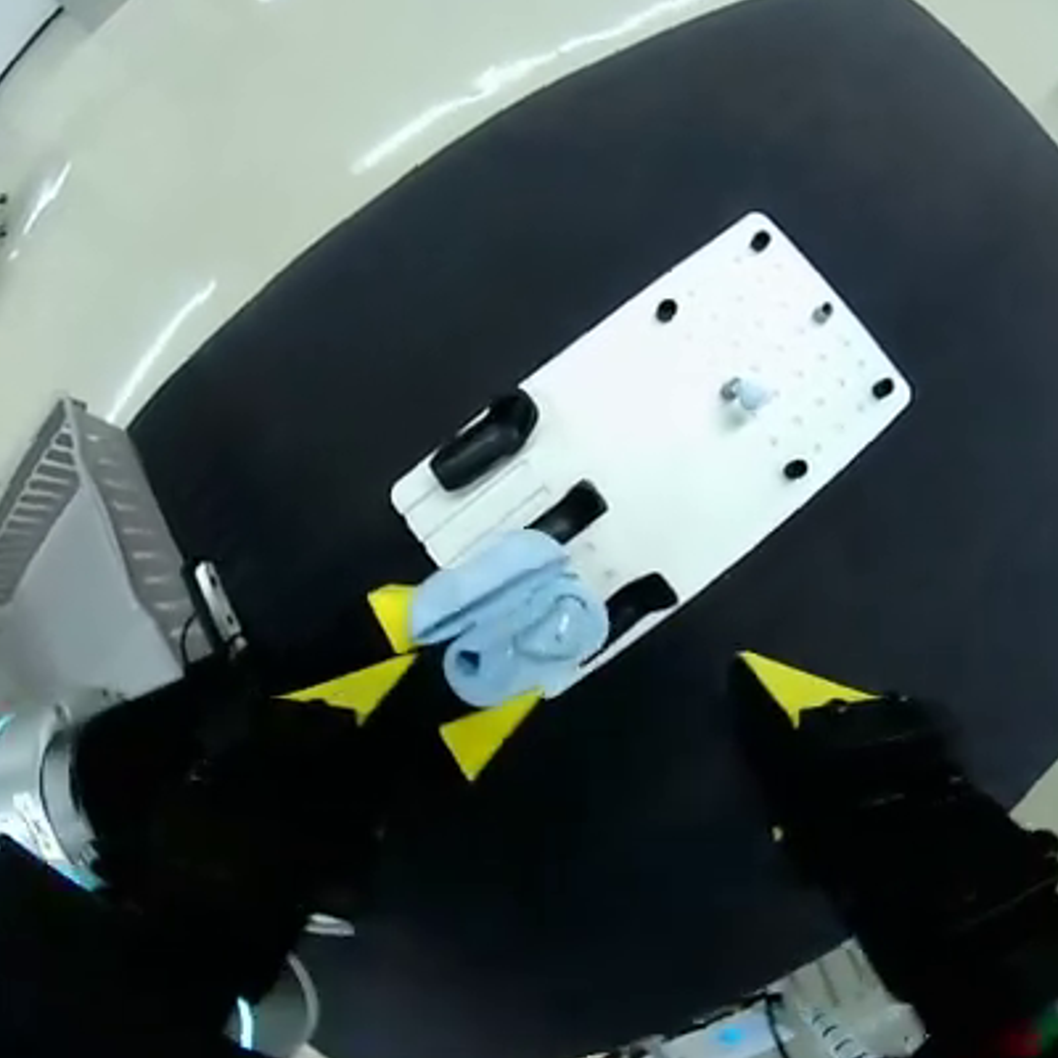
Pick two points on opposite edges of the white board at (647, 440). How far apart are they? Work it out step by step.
Physical size ~ 15.7 cm
Edge pixels: (573, 345), (740, 558)
Size in the image = sqrt((740 - 573)**2 + (558 - 345)**2) = 271 px
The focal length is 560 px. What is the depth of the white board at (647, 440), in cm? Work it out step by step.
Depth = focal length * physical size / size in the image = 560 * 15.7 / 271 = 32.4 cm
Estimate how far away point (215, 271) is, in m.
0.35
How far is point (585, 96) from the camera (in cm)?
35.2
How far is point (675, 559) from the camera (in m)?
0.31
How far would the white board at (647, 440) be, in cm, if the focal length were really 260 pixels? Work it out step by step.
Depth = focal length * physical size / size in the image = 260 * 15.7 / 271 = 15.1 cm
